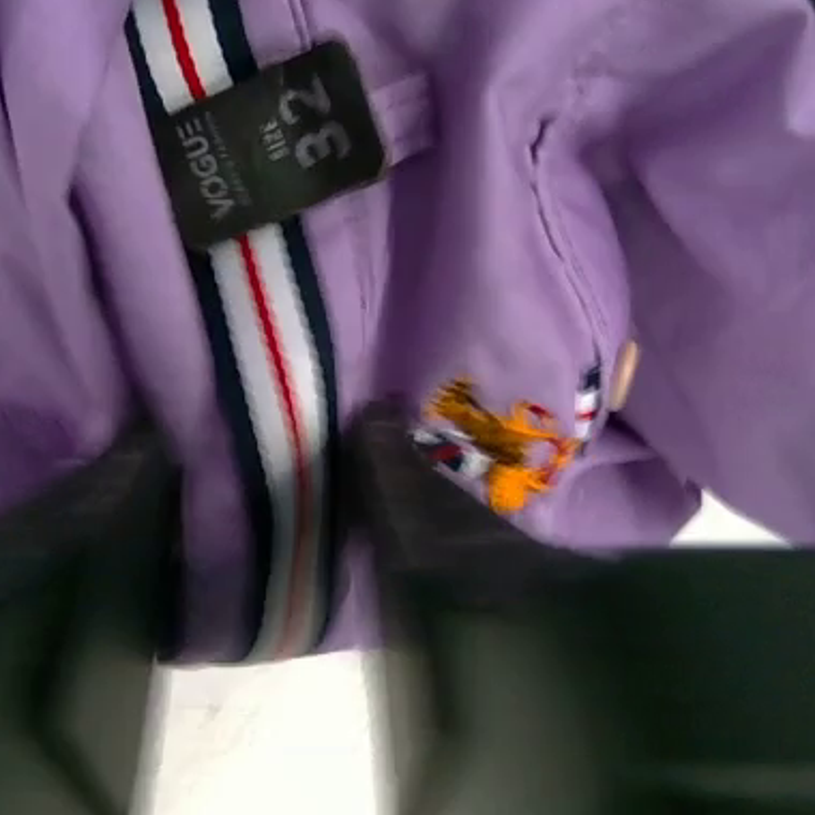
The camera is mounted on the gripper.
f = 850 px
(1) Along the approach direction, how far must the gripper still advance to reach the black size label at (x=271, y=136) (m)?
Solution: 0.022 meters
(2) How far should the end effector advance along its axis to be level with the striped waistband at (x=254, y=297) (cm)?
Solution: 0.6 centimeters
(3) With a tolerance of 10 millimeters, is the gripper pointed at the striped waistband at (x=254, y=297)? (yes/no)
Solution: no
